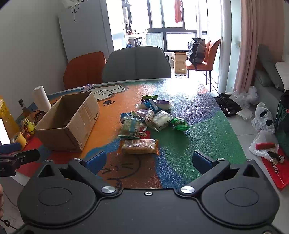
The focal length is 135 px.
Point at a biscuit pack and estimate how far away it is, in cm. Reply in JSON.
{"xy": [139, 146], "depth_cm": 32.7}
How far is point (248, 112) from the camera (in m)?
1.48
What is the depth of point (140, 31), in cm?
267.0
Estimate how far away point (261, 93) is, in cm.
132.9
